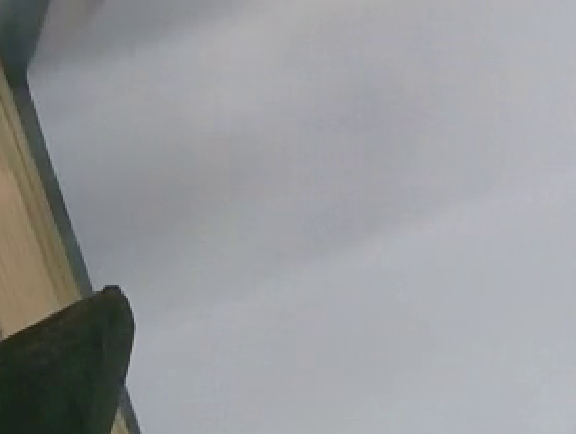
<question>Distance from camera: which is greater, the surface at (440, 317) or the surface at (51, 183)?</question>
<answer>the surface at (440, 317)</answer>
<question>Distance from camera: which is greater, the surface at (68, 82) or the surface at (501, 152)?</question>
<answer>the surface at (501, 152)</answer>
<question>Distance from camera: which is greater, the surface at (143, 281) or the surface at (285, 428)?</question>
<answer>the surface at (285, 428)</answer>
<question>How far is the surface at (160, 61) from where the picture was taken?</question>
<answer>8 inches</answer>
